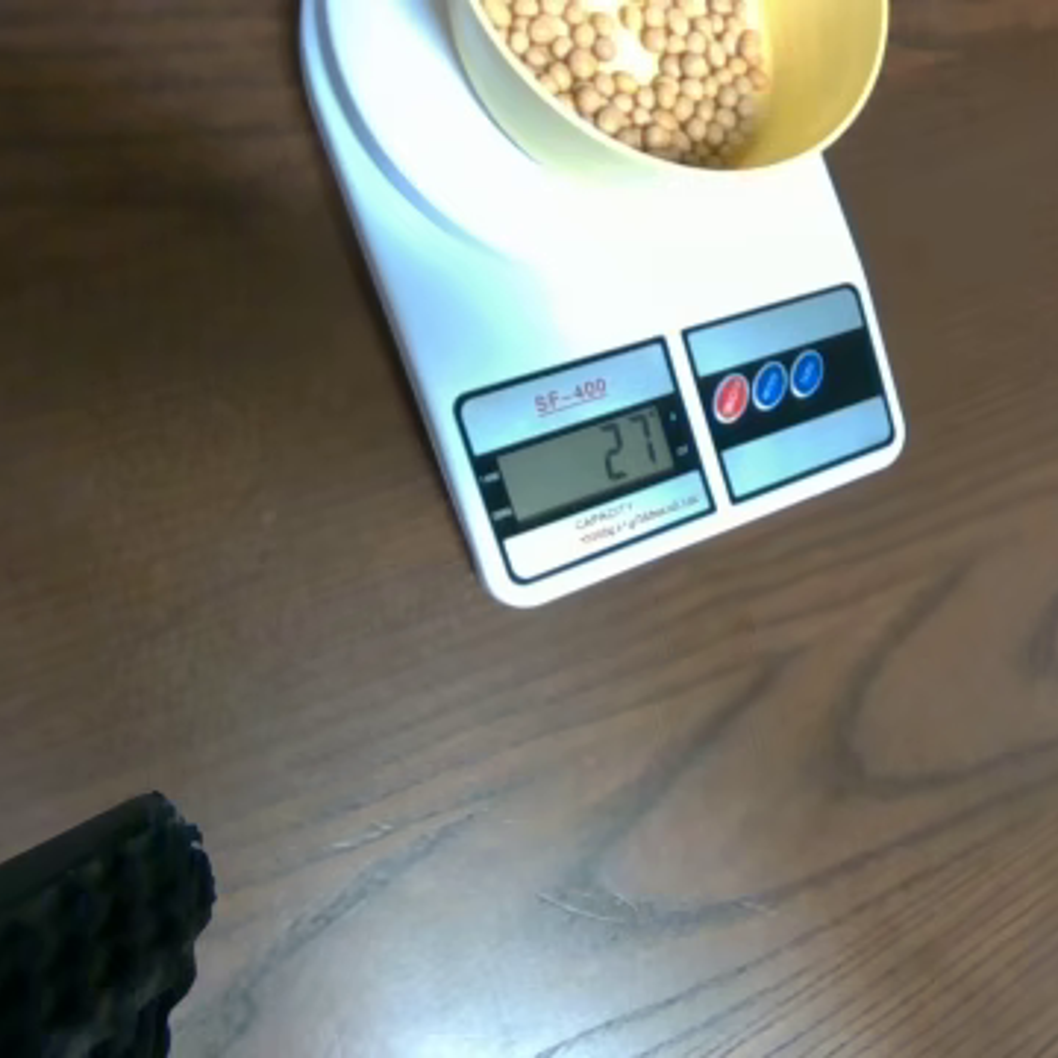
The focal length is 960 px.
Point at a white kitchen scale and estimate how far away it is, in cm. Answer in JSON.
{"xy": [636, 327], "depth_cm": 28.2}
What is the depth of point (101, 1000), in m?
0.082
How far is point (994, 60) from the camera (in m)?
0.381
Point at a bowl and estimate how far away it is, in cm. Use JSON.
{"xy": [824, 98], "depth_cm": 26.0}
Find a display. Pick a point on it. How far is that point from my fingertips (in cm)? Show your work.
Where the fingertips would meet: pixel (652, 865), depth ≈ 9.5 cm
Display: pixel (583, 465), depth ≈ 27.5 cm
Ahead = object depth - fingertip depth = 27.5 - 9.5 = 18.0 cm
Right of the fingertips ≈ -2.2 cm
Down from the fingertips ≈ -5.2 cm
Total distance = √(ahead² + right² + down²) = √(18.0² + (-2.2)² + (-5.2)²) = 18.9 cm
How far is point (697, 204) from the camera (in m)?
0.288
